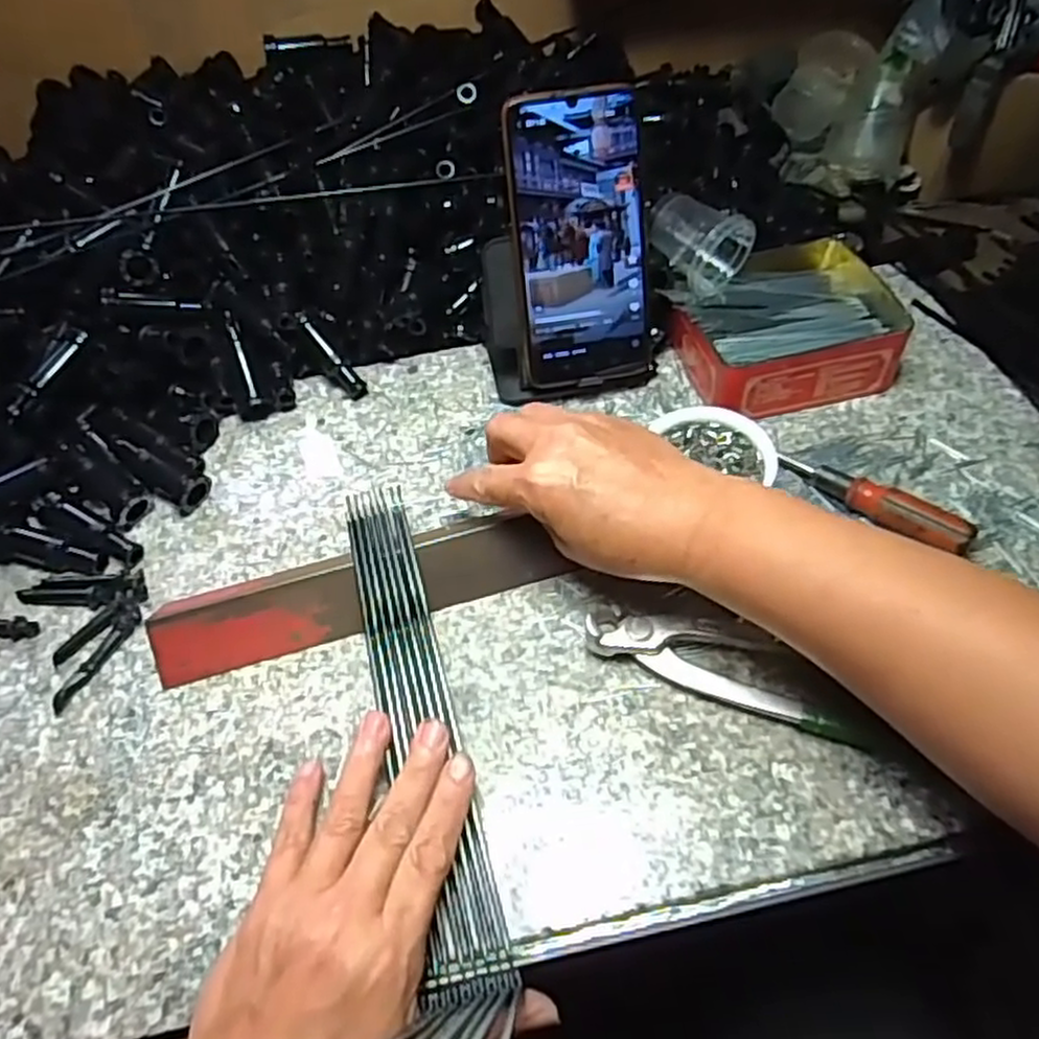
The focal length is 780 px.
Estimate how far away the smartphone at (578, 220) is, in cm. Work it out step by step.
Edges: (566, 90), (585, 389)
Physical size parallel to the image plane ~ 17.5 cm
Size in the image = sqrt((585 - 566)**2 + (389 - 90)**2) = 300 px
Depth = focal length * physical size / size in the image = 780 * 17.5 / 300 = 45.5 cm
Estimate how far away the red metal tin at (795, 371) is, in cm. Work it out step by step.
Edges: (669, 327), (914, 327)
Physical size parallel to the image plane ~ 15.4 cm
Size in the image = 914 - 669 = 245 px
Depth = focal length * physical size / size in the image = 780 * 15.4 / 245 = 49.0 cm
